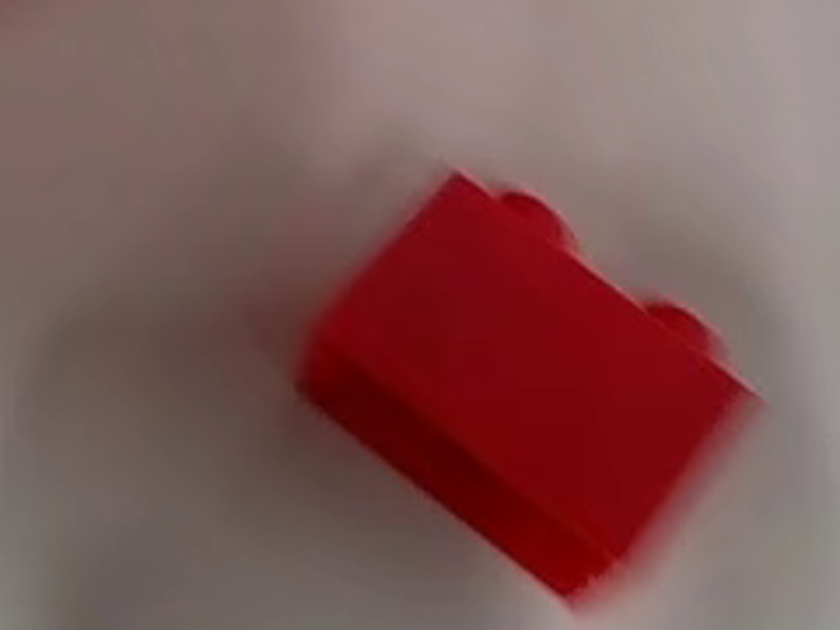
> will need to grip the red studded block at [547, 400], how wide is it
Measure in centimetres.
2.9 cm
